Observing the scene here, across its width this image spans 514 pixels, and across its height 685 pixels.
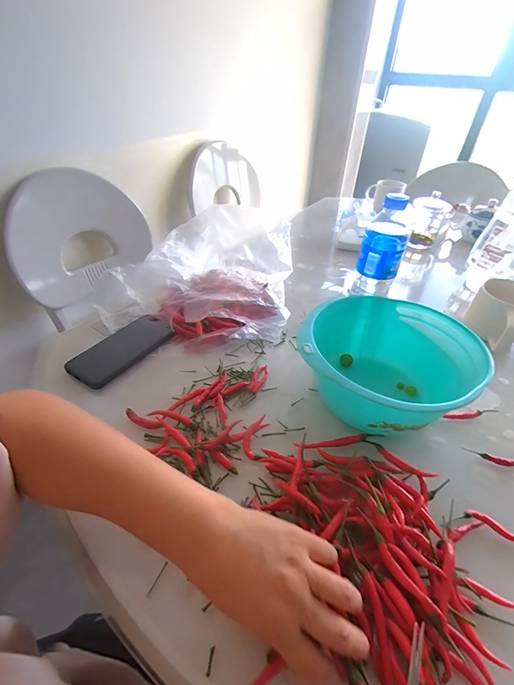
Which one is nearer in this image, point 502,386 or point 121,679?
point 121,679

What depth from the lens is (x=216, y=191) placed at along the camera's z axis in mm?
1286

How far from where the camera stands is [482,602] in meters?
0.28

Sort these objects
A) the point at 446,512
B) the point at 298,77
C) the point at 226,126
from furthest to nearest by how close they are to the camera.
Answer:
the point at 298,77, the point at 226,126, the point at 446,512

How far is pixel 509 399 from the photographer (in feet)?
1.54

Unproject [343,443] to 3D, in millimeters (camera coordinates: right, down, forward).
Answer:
(106, 124, 399)

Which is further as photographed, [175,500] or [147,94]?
[147,94]

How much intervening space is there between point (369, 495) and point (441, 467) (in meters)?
0.12

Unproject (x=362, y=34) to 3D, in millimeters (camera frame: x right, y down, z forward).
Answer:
(499, -1458, 1532)

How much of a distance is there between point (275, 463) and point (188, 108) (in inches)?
42.55

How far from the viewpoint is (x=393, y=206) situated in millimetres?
439

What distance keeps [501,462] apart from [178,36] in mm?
1062

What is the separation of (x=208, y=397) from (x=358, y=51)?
1942 mm

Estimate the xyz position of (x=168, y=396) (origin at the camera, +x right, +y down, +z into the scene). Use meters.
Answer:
(-0.122, 0.074, 0.447)

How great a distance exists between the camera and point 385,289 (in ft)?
1.67

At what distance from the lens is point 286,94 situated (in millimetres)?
1395

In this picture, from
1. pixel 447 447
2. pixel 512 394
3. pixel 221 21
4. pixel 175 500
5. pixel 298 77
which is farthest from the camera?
pixel 298 77

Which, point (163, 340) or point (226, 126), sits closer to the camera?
point (163, 340)

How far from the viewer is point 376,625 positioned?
0.26 metres

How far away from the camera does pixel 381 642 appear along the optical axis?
10.04 inches

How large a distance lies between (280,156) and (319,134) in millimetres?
374

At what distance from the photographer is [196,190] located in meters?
1.20

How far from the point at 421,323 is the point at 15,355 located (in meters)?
1.10
